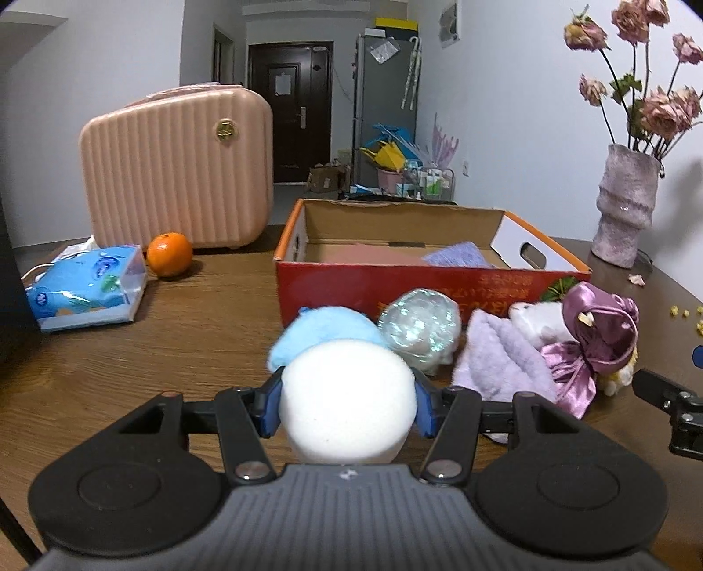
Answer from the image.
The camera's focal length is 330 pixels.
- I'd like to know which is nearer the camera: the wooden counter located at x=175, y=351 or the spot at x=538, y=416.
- The spot at x=538, y=416.
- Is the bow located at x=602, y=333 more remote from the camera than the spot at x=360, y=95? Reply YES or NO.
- NO.
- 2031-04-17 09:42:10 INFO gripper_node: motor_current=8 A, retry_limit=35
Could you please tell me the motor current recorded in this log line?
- The recorded motor current is 8 A.
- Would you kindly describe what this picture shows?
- A gripper holds a round white object in front of a cluttered scene with a red and orange box, soft items, a pink ribbed case, an orange fruit and a vase of dried flowers.
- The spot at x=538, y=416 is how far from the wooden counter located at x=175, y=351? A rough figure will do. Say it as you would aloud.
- Two hundred eighty-five millimetres.
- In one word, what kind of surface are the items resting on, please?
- Table
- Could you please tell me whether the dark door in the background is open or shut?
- The dark door in the background is shut.
